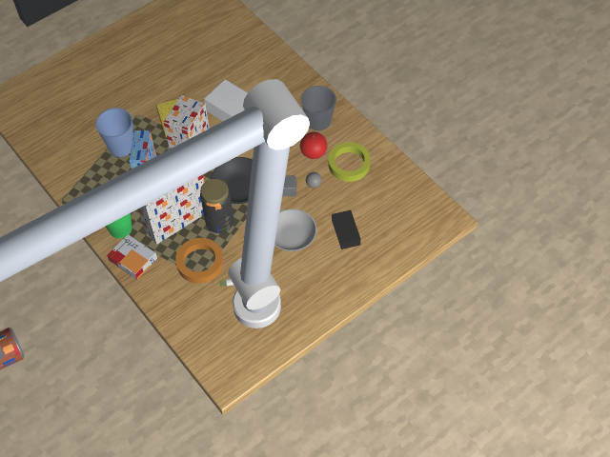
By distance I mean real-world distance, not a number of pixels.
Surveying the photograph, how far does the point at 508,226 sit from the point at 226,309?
4.669 feet

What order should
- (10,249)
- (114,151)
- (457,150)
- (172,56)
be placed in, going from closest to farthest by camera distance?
(10,249) → (114,151) → (172,56) → (457,150)

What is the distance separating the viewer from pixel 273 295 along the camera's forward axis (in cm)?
204.7

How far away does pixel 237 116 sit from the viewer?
159.4 cm

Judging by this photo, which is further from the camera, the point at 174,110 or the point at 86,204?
the point at 174,110

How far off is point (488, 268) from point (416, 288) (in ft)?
0.844

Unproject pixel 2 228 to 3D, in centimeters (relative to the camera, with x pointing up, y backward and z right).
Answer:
(0.2, -328.0, -105.3)

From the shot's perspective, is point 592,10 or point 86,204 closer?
point 86,204

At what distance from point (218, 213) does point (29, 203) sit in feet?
4.550

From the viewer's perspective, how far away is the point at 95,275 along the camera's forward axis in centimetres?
317.4

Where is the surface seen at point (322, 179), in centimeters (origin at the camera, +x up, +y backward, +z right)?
(12.2, -234.5, 4.4)

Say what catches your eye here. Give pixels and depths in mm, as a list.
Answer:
- bowl (294, 230): 2261 mm

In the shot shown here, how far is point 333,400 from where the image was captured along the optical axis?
292.6 centimetres

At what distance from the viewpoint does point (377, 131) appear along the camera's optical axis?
2.421m

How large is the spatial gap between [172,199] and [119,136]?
0.859 feet

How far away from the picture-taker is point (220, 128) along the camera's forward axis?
1.582 meters

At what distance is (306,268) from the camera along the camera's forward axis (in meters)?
2.210

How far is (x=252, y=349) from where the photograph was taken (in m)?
2.102
